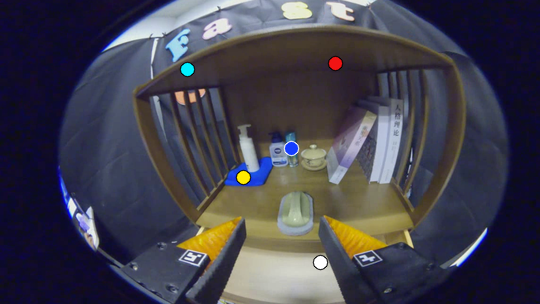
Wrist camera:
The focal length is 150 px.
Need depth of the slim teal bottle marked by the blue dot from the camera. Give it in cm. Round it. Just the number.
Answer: 50
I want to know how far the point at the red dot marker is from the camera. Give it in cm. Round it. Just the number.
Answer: 29
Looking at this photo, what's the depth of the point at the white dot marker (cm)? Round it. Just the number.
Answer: 26
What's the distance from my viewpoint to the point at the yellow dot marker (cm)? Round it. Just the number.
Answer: 48
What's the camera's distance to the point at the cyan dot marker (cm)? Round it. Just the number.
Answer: 21
